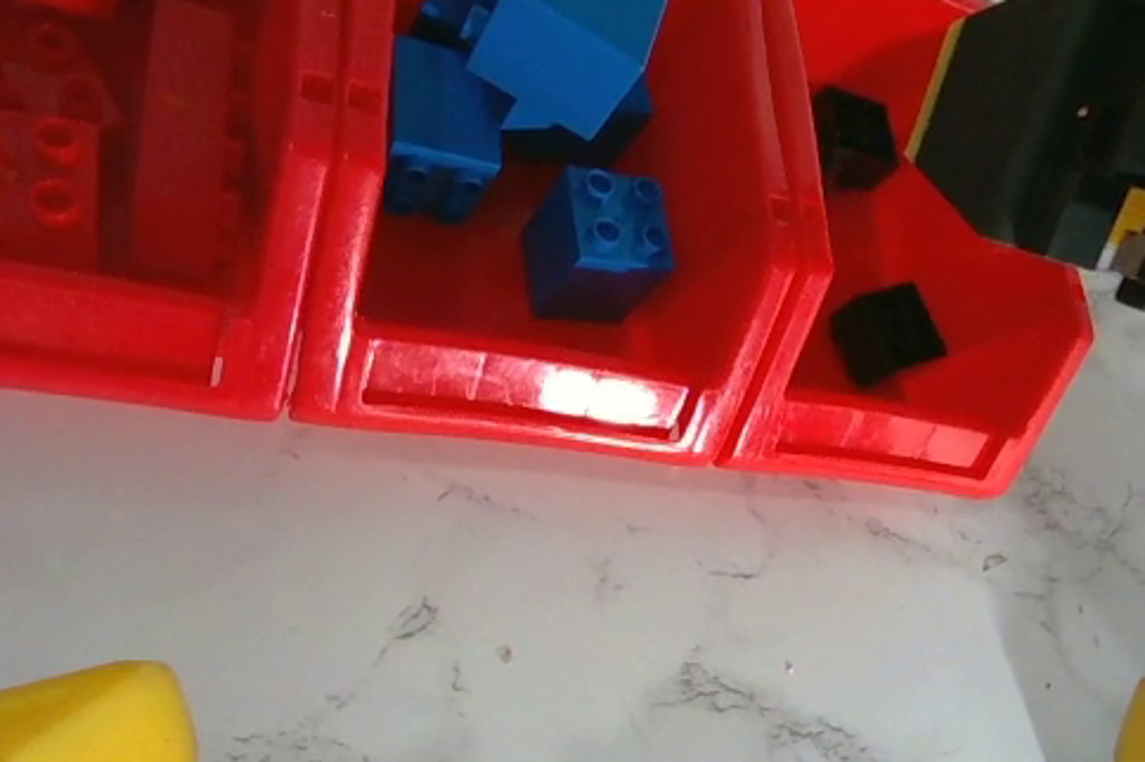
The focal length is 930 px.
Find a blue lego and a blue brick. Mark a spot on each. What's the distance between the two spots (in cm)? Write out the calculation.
Blue lego: pixel (597, 254), depth ≈ 26.6 cm
Blue brick: pixel (566, 36), depth ≈ 22.8 cm
Gap across the image ≈ 4.7 cm
Depth gap = 26.6 - 22.8 = 3.8 cm
Straight-line distance = √(gap across the image² + depth gap²) = √(4.7² + 3.8²) = 6.0 cm
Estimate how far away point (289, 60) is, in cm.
20.4
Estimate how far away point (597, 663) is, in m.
0.269
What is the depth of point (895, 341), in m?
0.336
